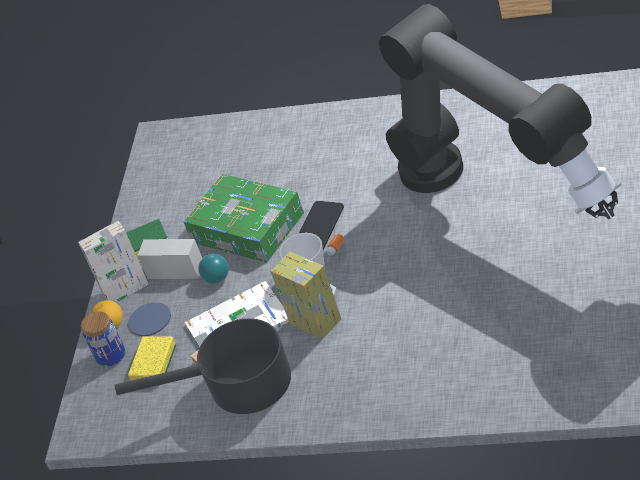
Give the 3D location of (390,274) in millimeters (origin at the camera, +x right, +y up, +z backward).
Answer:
(145, -71, -3587)

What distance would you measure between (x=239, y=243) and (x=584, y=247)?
0.730 meters

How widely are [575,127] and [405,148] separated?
1.738 ft

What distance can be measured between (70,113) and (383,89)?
989 mm

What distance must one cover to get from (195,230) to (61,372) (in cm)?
95.5

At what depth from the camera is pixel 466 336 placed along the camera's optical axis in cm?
341.6

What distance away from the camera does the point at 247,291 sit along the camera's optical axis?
11.933 feet

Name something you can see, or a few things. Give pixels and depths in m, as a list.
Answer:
- box [113,262]: 3.657 m
- jar [102,339]: 3.528 m

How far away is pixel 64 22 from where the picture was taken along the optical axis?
5.682 meters

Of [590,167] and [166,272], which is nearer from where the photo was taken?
[590,167]

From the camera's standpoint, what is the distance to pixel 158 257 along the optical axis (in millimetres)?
3692

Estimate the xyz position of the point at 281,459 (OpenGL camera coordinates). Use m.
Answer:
(-0.092, -0.525, -4.154)

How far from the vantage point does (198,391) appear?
11.421ft

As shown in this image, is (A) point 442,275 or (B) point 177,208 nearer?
(A) point 442,275

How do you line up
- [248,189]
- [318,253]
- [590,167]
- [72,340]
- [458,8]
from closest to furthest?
[590,167] < [318,253] < [248,189] < [72,340] < [458,8]

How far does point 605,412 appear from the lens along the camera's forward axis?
10.507 feet

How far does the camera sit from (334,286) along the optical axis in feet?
11.734

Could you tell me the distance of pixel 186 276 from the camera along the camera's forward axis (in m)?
3.717
